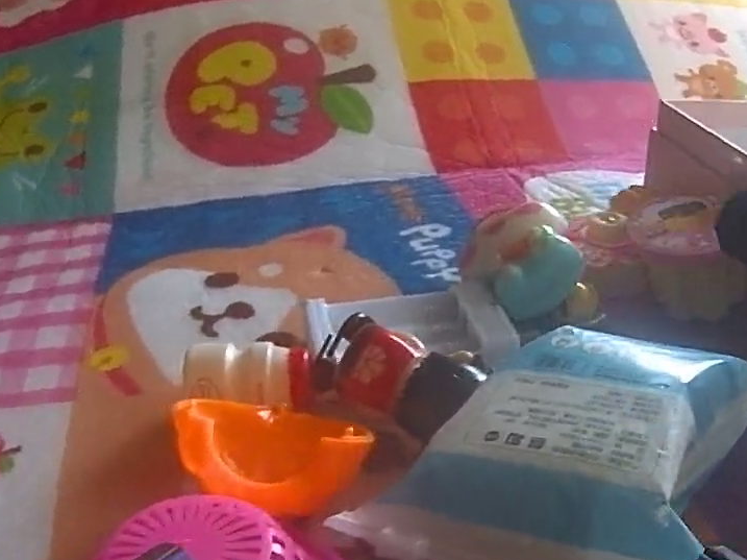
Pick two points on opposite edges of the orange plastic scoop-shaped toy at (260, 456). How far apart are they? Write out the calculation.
Physical size ≈ 5.5 cm
Endpoints: (177, 435), (354, 480)
Size in the image = √((354 − 177)² + (480 − 435)²) = 183 px
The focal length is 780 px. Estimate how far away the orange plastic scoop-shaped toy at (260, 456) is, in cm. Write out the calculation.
Depth = focal length × physical size ÷ size in the image = 780 × 5.5 ÷ 183 = 23.4 cm
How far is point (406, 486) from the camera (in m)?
0.197
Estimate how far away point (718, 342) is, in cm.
30.2
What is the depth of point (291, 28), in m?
0.516
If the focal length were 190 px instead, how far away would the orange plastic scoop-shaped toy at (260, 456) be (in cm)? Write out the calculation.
Depth = focal length × physical size ÷ size in the image = 190 × 5.5 ÷ 183 = 5.7 cm
